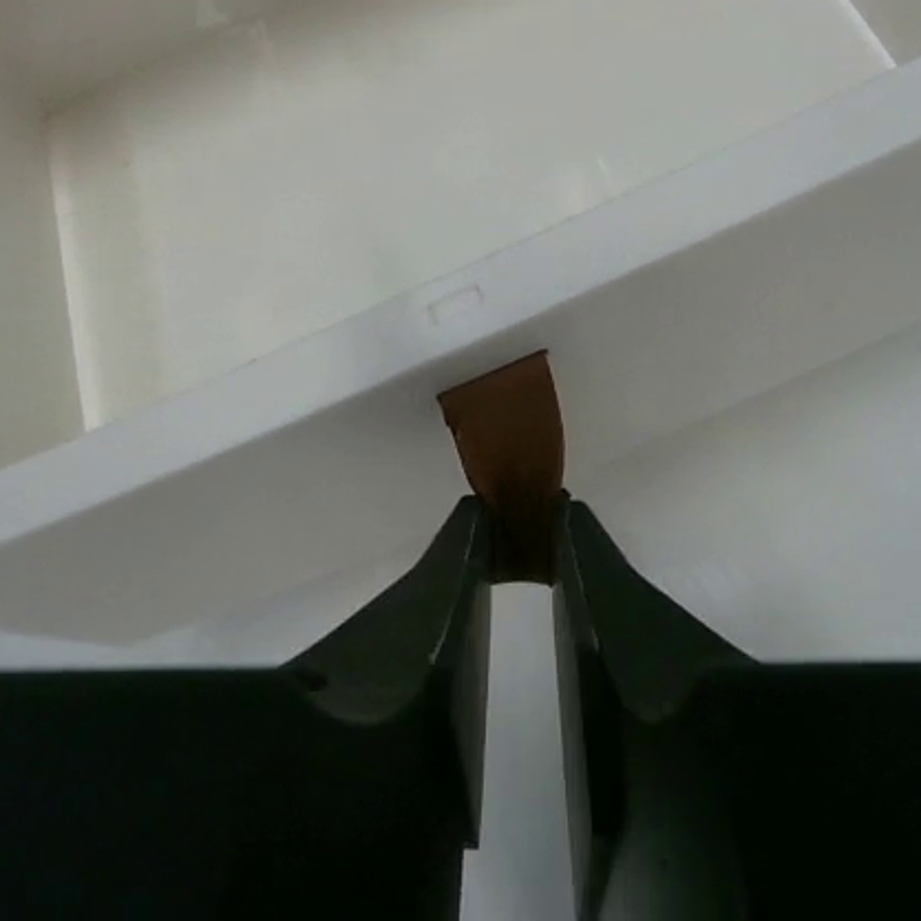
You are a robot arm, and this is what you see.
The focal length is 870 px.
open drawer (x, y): [743, 237]
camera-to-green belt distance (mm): not in the image
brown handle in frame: yes
